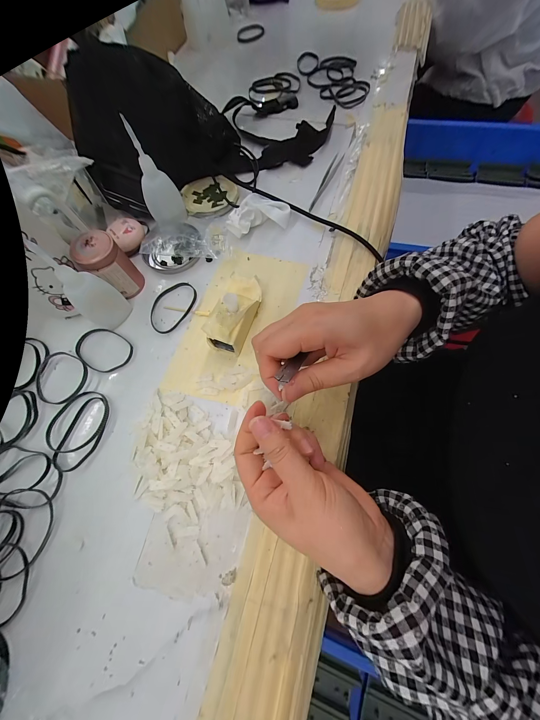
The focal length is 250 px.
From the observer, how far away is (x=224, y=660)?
187 millimetres

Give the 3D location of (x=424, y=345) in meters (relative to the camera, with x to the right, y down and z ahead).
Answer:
(0.134, -0.012, 0.216)

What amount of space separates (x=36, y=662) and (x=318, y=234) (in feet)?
1.614

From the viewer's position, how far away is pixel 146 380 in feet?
0.899

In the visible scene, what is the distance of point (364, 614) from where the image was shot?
14.3cm

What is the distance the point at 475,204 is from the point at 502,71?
17.16 inches

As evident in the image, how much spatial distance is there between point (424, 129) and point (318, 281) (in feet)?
1.788

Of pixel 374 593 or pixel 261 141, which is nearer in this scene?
pixel 374 593

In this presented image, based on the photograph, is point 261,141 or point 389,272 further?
point 261,141

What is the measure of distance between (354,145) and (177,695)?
0.651 meters

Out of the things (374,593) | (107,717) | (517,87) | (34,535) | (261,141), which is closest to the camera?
(374,593)

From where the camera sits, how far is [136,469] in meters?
0.238

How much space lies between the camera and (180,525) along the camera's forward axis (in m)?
0.222

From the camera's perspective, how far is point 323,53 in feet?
1.601

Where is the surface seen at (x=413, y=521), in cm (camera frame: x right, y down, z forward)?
(10.1, 11.4, 17.5)

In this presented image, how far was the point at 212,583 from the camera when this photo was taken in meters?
0.207

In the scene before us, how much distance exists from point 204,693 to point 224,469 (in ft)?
0.504

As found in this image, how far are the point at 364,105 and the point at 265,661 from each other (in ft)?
2.339

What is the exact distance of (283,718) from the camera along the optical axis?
0.572ft

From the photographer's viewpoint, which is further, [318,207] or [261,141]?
[261,141]

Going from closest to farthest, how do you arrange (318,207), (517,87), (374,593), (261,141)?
(374,593)
(318,207)
(261,141)
(517,87)

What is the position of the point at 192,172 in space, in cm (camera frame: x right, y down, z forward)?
(-11.1, -26.9, 35.6)

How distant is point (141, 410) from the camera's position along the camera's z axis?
261 mm
